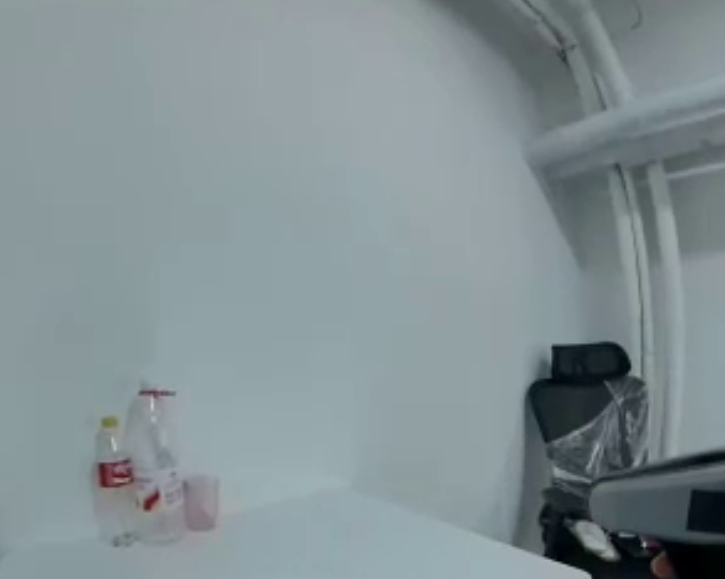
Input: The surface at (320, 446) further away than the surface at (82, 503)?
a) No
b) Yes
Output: b
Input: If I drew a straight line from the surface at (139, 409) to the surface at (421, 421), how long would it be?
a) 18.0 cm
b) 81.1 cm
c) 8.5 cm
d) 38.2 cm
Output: b
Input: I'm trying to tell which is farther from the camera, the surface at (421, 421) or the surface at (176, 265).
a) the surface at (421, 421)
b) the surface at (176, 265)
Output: a
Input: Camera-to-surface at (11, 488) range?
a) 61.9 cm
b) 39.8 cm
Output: b
